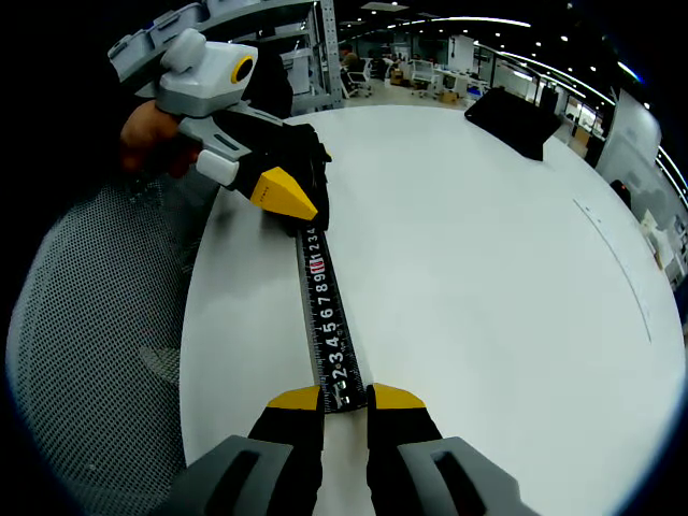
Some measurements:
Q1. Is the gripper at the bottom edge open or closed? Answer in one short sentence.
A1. The gripper is slightly open, with its jaws near the end of the black strip.

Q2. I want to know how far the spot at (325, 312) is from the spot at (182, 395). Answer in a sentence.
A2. The distance separating the spot at (325, 312) and the spot at (182, 395) is roughly 0.131 meters.

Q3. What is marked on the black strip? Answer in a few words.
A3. Numbers and ruler lines

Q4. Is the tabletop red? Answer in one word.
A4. No

